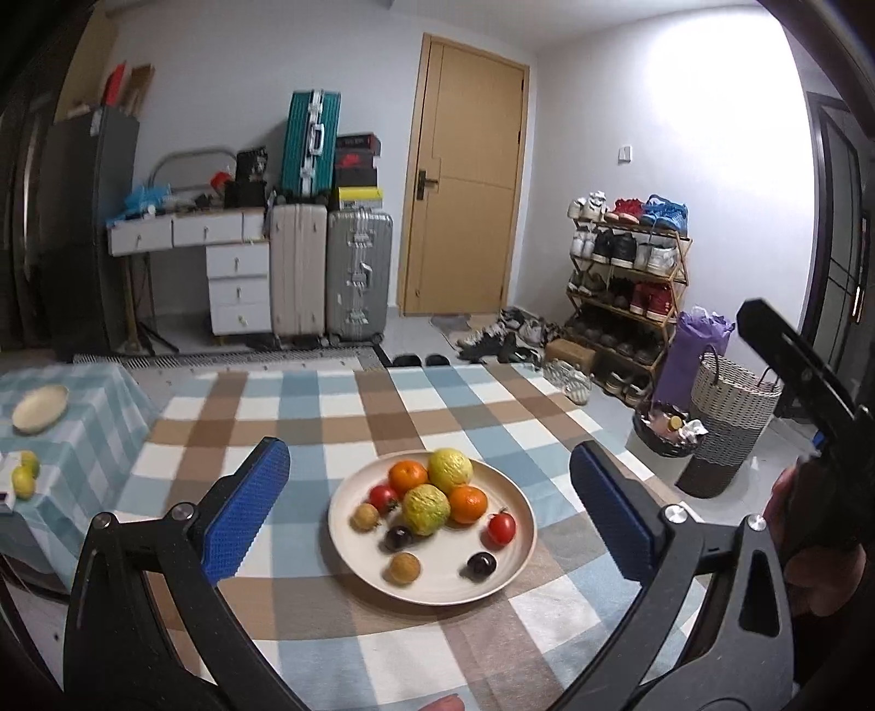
Which side edge, left or right, could the shoe rack at (623,290) reach only after the longer sideways trip?
Left
If a hook dragged the shoe rack at (623,290) horizontally until it reached the nearer side edge of the picture, would it move left or right?
Right
